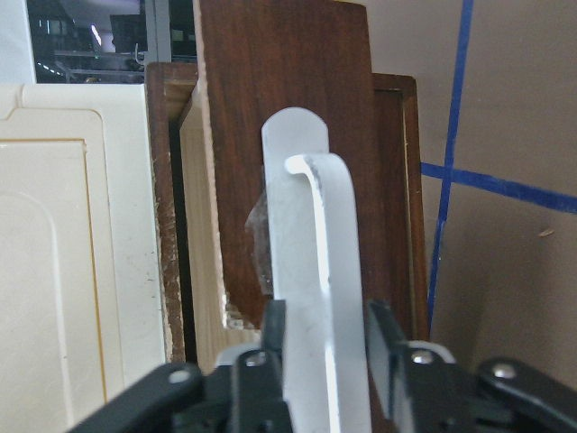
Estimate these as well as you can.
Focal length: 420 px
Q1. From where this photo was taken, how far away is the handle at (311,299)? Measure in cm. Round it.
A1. 17

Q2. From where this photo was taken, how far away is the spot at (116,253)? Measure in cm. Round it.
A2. 27

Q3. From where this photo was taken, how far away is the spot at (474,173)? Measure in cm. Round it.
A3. 29

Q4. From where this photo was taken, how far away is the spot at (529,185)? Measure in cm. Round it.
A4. 25

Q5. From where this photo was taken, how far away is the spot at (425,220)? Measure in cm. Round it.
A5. 34

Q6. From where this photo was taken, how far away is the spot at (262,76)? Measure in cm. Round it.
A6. 17

